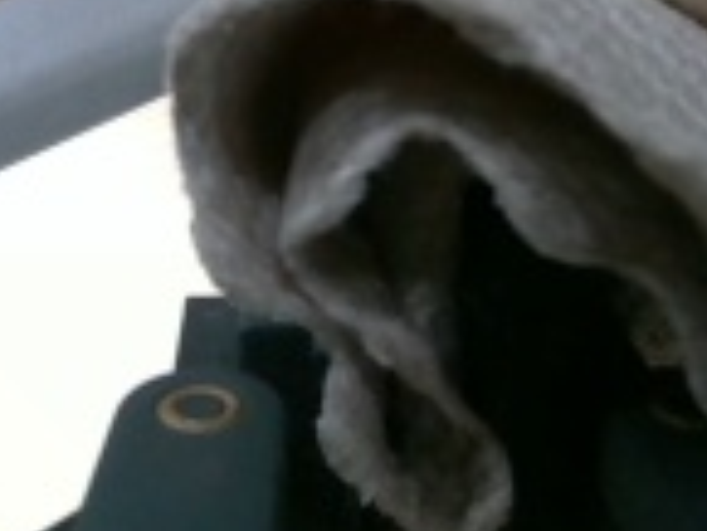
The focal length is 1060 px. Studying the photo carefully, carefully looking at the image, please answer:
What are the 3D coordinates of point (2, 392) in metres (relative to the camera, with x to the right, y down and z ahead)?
(-0.125, 0.045, 0.374)

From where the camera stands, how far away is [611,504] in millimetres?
73

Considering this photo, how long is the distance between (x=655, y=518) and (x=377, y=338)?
0.020 m

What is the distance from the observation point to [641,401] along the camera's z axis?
76 millimetres

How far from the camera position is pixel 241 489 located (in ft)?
0.216

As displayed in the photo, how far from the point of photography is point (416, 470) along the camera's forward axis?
76 mm

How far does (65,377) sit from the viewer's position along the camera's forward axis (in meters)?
0.374

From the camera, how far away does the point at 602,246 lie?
2.70 inches

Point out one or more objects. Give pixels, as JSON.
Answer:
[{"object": "cloth", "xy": [631, 187]}]

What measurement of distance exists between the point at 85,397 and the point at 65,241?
0.329 feet

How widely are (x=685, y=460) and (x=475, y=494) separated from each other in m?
0.014

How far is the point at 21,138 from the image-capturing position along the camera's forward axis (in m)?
1.934

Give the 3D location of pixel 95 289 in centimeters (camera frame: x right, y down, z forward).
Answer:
(-10.1, 0.9, 41.2)

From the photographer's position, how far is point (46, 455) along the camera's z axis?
1.135ft

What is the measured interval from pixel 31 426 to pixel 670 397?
31.4 cm
